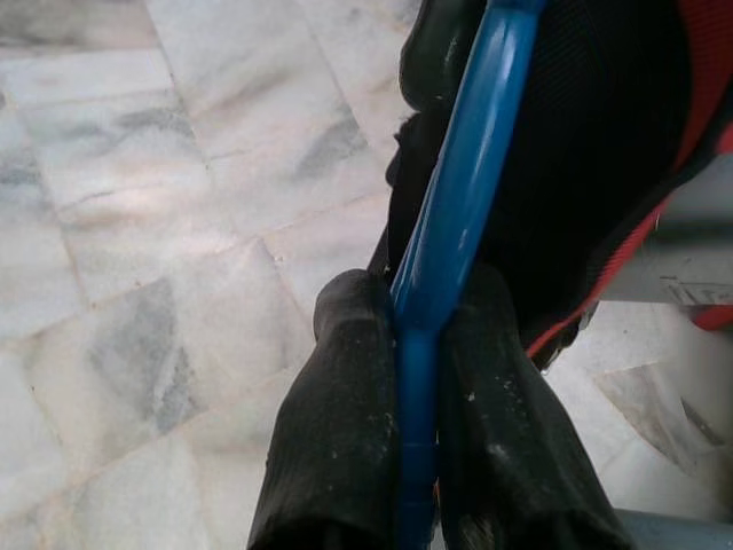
Checking the blue bar seen at (457, 207) against the spot at (45, 376), the farther from the camera turns out to be the spot at (45, 376).
Looking through the camera, the spot at (60, 322) is about 30.7 inches away.
Of the spot at (81, 517) and the spot at (627, 431), the more distant from the viewpoint is the spot at (627, 431).
Going straight from the blue bar seen at (457, 207) to the spot at (292, 359) covers 30.4 inches.
